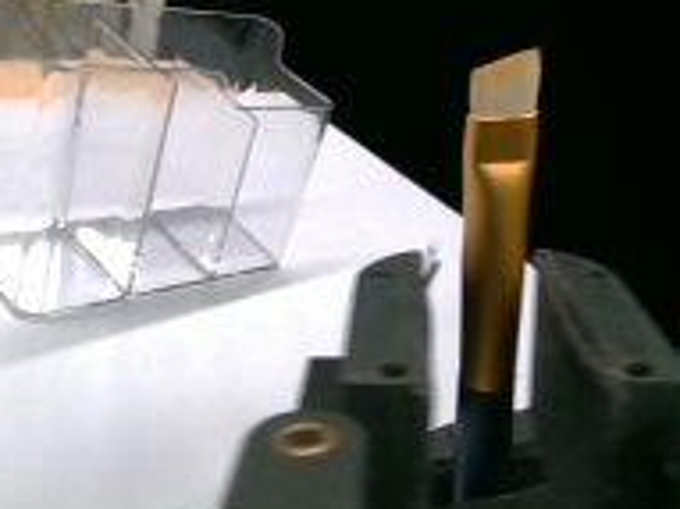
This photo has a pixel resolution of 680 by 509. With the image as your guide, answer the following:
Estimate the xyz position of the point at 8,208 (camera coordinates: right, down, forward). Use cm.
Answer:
(-12.2, -1.7, 29.5)

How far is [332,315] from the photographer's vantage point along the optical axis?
354 mm

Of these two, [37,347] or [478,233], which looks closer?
[478,233]

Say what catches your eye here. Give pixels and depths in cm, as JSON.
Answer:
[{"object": "brush", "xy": [496, 275], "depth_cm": 8.5}, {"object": "organizer", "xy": [133, 151], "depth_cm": 27.7}]

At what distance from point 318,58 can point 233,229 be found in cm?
99.9

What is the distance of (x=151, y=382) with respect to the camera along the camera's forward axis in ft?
0.93

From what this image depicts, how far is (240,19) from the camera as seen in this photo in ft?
1.13

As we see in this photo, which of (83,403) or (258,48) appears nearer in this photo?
(83,403)

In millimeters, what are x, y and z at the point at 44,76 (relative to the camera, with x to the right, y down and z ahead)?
(-93, -56, 251)

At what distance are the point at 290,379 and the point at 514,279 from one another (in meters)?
0.23

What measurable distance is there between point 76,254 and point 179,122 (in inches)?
2.41

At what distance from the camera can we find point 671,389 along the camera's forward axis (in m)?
0.07

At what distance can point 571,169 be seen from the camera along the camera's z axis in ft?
3.29

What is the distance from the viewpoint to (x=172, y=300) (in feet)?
1.07

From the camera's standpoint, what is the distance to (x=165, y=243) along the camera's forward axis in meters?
0.32

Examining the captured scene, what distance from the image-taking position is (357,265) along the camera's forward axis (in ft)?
1.31

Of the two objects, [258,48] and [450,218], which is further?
[450,218]

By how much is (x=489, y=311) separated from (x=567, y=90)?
971 millimetres
